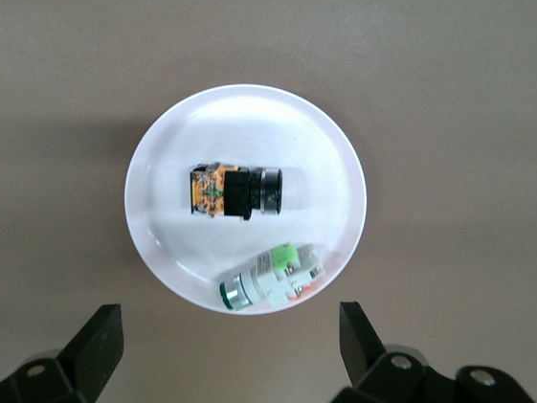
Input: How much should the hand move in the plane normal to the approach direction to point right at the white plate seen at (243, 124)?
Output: 3 millimetres right, 83 millimetres up
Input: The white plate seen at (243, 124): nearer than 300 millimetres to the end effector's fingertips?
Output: yes
